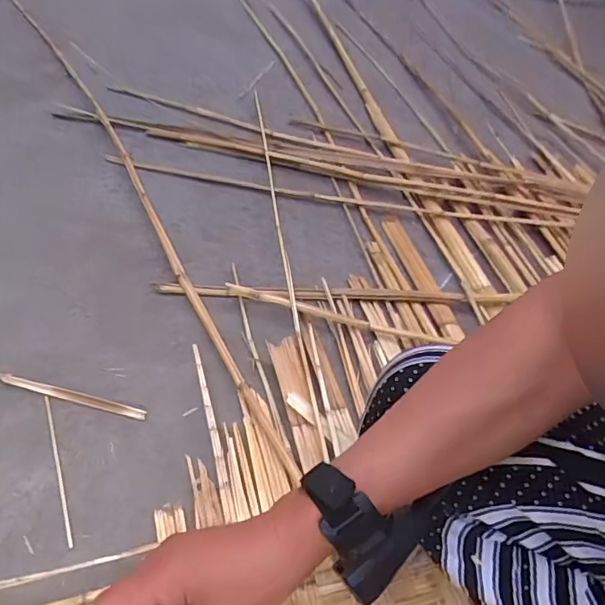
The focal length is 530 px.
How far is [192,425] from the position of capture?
505 millimetres

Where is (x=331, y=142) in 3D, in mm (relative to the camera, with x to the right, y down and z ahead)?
(42, -237, 811)

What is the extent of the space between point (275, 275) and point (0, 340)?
311mm

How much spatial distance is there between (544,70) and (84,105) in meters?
0.776

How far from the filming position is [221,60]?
3.030 feet

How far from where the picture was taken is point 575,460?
0.368 meters

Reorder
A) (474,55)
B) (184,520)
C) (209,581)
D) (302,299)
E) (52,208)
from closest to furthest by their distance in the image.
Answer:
(209,581) < (184,520) < (302,299) < (52,208) < (474,55)

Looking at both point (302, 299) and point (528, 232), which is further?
point (528, 232)

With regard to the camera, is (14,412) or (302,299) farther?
(302,299)

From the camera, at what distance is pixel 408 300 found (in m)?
0.619

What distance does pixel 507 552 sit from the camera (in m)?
0.369

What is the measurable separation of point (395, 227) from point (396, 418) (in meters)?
0.408

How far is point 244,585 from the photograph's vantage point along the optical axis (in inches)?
11.75

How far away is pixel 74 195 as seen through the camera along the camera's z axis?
0.705 m

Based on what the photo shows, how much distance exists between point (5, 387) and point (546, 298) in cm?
49.5

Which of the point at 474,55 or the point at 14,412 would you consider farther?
the point at 474,55

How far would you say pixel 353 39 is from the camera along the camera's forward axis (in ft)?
3.376

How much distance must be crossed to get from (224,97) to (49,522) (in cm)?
69.4

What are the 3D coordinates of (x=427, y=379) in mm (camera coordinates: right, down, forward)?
(85, 53, 361)

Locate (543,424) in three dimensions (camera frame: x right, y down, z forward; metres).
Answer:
(0.156, 0.079, 0.347)

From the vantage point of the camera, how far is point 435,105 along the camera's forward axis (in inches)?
34.94

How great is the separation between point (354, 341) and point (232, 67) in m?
0.585

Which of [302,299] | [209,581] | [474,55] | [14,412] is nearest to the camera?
[209,581]
